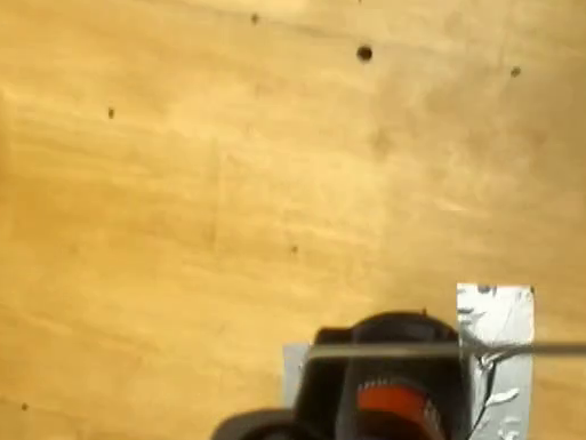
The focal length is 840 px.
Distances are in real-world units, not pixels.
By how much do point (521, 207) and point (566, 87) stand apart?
78 mm

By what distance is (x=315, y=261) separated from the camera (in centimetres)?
55.0

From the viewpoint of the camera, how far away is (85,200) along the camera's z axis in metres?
0.58

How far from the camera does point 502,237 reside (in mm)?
510

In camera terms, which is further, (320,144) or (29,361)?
(29,361)

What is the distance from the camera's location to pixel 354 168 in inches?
20.66

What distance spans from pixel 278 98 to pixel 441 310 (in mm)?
169

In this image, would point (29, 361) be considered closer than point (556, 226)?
No

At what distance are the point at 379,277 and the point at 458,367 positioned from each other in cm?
7.7

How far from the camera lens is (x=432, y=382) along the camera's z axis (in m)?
0.49

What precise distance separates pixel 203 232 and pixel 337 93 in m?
0.13

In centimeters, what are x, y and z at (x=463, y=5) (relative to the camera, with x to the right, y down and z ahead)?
(9.8, -12.4, 47.6)

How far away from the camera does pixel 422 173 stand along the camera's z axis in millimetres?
513

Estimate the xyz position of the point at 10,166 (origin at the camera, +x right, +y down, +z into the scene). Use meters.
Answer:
(-0.183, -0.035, 0.591)

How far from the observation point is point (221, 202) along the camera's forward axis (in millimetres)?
557

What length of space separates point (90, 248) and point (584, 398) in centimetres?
34.4

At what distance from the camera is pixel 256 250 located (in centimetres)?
56.0

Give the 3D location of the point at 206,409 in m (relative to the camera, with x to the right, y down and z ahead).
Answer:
(-0.059, 0.134, 0.604)

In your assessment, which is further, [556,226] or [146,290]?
[146,290]

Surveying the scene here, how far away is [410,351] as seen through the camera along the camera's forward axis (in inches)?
19.73

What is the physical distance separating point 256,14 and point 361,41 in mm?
66
